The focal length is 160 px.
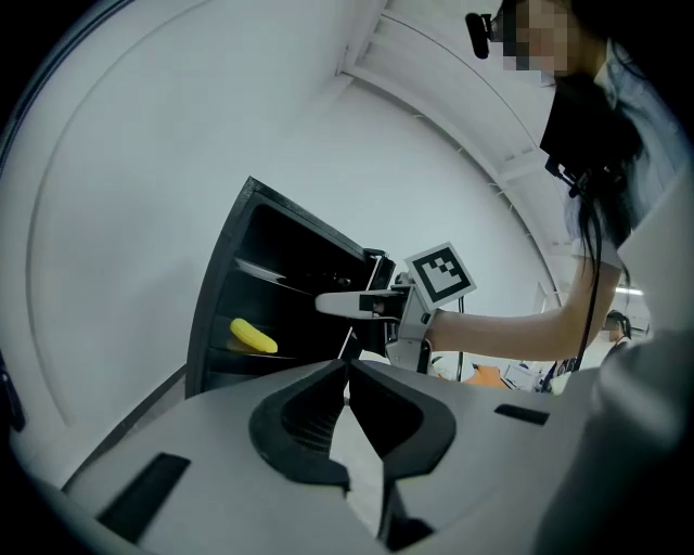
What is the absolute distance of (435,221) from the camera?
123.7cm

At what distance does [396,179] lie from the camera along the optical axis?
1.125m

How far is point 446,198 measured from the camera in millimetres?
1271

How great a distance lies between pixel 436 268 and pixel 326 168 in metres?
1.102

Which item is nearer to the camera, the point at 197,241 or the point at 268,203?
the point at 268,203

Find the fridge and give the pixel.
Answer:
[222, 294]

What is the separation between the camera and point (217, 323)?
487 mm

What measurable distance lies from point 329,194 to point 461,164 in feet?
5.054

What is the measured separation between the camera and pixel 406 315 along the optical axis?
16.1 centimetres

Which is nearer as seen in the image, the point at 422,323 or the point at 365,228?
the point at 422,323

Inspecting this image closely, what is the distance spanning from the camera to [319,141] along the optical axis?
94.4 centimetres

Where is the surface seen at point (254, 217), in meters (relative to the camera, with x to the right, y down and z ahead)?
(-0.189, -0.120, 0.294)

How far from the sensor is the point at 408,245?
1.167 metres

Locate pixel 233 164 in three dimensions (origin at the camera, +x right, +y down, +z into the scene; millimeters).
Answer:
(-529, -522, 576)

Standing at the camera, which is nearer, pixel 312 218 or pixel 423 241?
pixel 312 218

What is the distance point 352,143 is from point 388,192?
1.511 ft

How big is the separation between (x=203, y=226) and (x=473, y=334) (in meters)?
0.849

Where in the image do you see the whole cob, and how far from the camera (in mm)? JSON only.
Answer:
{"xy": [252, 337], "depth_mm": 413}

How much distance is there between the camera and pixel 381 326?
229 mm
